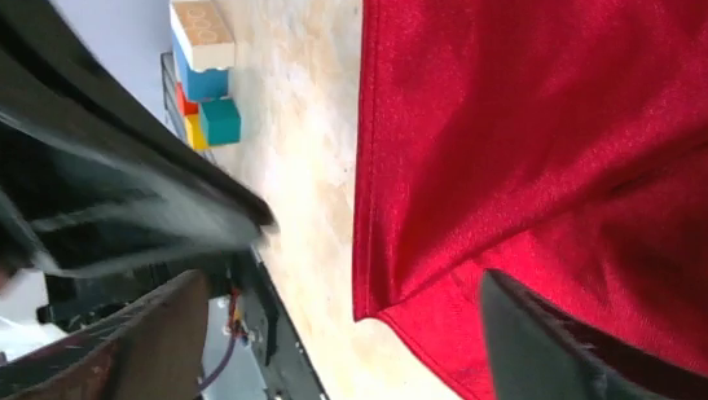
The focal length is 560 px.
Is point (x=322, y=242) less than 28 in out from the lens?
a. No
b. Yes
b. Yes
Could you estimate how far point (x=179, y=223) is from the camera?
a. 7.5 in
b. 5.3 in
a. 7.5 in
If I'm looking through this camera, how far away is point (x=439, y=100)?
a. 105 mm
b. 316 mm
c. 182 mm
c. 182 mm
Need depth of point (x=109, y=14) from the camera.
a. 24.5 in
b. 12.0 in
a. 24.5 in
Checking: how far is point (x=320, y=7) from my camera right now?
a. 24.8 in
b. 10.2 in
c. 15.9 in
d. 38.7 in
b. 10.2 in
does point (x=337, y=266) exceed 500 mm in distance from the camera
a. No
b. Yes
a. No
